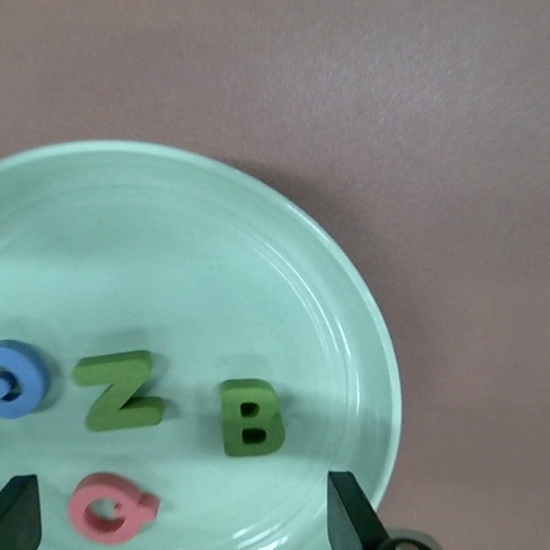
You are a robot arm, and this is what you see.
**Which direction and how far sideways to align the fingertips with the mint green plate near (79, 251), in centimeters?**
Centering the tool tip on the mint green plate near (79, 251) calls for a sideways translation of 3.9 cm to the left.

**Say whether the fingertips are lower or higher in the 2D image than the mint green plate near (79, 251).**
The fingertips are lower in the 2D image.

